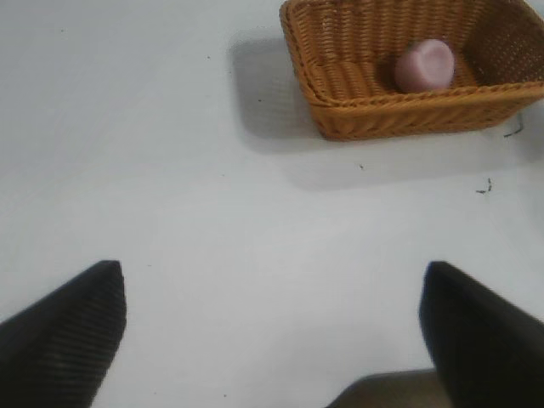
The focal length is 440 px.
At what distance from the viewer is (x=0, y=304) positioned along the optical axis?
33.7 cm

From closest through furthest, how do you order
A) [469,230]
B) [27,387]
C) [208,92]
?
[27,387], [469,230], [208,92]

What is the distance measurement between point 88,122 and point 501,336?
0.441 m

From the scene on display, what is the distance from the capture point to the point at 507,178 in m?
0.418

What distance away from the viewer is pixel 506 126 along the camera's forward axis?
18.00 inches

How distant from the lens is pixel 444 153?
43.4 centimetres

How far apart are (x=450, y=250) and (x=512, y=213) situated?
0.242 ft

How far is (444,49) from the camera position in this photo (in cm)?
44.9

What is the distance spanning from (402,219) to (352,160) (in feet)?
0.251

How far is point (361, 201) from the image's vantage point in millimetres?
397

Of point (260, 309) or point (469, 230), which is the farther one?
point (469, 230)

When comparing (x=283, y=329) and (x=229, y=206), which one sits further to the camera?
(x=229, y=206)

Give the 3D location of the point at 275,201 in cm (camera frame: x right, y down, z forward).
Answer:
(-0.1, 0.8, 39.5)

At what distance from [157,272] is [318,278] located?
0.129 meters

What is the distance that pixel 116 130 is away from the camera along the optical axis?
1.450 feet

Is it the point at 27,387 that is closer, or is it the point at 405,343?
the point at 27,387

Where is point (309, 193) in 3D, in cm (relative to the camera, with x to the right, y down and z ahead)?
(3.0, 0.1, 40.1)

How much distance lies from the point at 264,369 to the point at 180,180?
185mm

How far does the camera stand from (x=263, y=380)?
0.308 meters

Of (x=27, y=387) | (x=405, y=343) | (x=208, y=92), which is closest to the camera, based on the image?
(x=27, y=387)

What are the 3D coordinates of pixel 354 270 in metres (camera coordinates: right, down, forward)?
(0.062, 0.064, 0.358)

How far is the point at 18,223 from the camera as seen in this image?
14.92 inches

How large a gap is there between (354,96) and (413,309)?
236mm
